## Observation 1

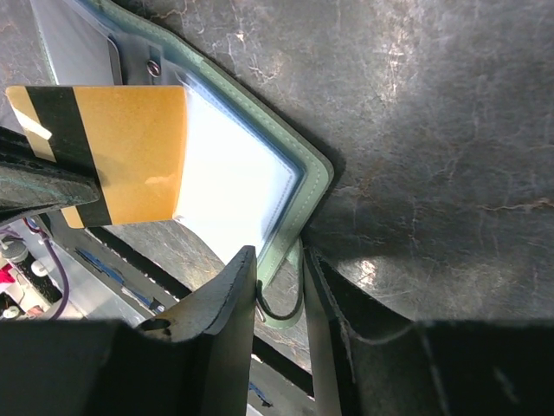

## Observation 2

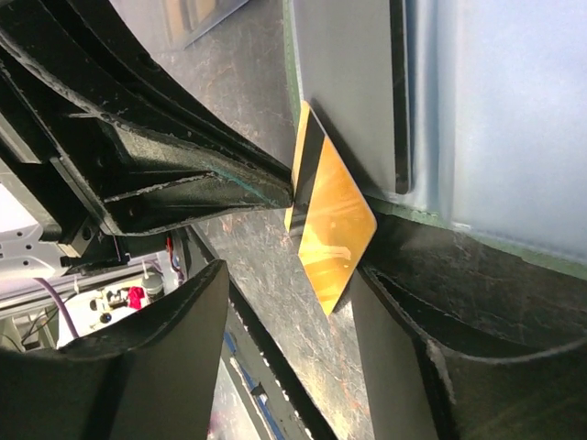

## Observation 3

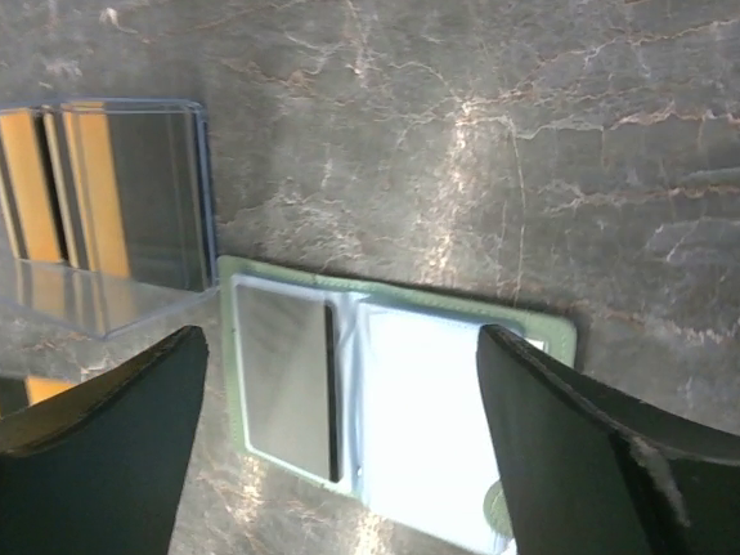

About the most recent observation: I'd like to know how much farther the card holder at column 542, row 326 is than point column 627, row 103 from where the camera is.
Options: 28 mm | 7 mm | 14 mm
28 mm
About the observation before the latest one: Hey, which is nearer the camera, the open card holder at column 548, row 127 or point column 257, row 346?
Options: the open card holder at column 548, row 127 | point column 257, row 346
the open card holder at column 548, row 127
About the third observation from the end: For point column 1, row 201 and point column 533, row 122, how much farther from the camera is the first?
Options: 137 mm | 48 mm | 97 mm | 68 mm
68 mm
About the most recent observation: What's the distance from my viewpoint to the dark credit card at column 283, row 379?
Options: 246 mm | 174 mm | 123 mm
246 mm
